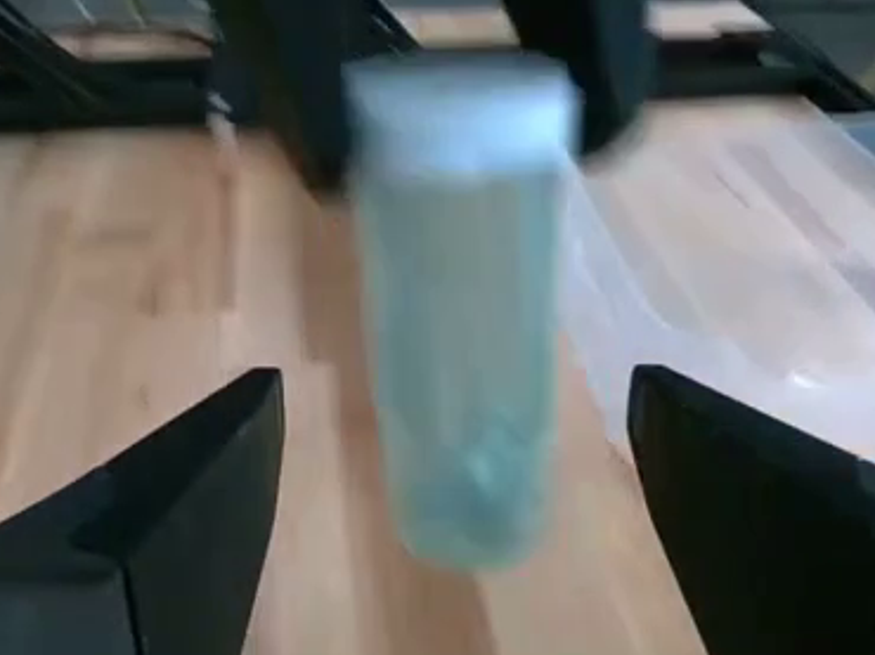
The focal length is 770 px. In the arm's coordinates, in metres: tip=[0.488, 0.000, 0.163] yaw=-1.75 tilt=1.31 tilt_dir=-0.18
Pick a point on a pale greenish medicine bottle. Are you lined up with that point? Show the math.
Pale greenish medicine bottle: pixel (464, 313)
Where the gripper would land, going straight down: (472, 394)
Gap right in the picture ~ -0.003 m
Gap up in the picture ~ -0.009 m, ignoring height (the point only appears above the landing spot because of the viewpoint)
Picture right, in the arm's axes = (cos(yaw), sin(yaw)) = (cos(-1.75), sin(-1.75)) = (-0.178, -0.984)
Picture up, in the arm's axes = (-sin(yaw), cos(yaw)) = (0.984, -0.178)
Move = gap right * picture right + gap up * picture up = -0.003 * (-0.178, -0.984) + (-0.009) * (0.984, -0.178) = (-0.008, 0.005) m
Goal = tip + move = (0.488, 0.000) + (-0.008, 0.005) = (0.480, 0.005) m
Distance to move = sqrt((-0.008)**2 + 0.005**2) = 0.009 m
Lined up (within 0.02 m)? 0.009 < 0.02, so yes
